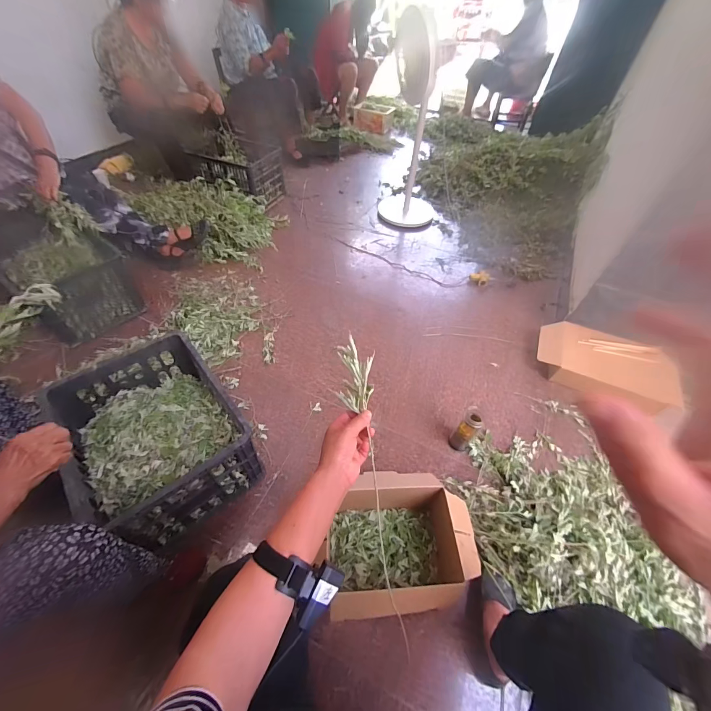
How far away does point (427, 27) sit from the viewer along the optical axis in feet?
4.068

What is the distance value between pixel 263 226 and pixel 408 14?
1.040 metres

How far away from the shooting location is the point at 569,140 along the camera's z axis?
211.1 cm

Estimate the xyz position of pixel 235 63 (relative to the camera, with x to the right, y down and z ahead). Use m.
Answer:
(-0.715, -1.742, 1.972)

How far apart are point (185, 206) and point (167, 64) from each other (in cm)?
66.4

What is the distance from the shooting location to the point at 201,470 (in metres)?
0.744

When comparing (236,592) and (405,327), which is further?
(405,327)

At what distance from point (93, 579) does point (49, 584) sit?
0.177 feet

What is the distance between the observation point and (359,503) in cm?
88.6

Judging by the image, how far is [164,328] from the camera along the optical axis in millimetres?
1239

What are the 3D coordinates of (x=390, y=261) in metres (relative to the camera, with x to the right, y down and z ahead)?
(0.179, -0.473, 1.667)

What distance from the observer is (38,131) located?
113.0 cm

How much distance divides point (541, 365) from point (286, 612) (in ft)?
4.116

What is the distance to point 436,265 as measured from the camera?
5.522 ft

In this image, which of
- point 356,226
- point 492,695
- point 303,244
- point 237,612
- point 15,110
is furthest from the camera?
point 356,226

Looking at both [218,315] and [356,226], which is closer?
[218,315]

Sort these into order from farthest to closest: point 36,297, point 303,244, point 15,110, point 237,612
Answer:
point 303,244 → point 15,110 → point 36,297 → point 237,612

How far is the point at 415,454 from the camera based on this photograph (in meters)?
1.024

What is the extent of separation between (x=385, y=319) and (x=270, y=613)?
112.8 centimetres

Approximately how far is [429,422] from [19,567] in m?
0.967

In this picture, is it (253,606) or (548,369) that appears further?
(548,369)

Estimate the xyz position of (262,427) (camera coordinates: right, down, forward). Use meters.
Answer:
(-0.290, 0.224, 1.035)

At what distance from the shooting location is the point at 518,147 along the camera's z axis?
2.122 meters
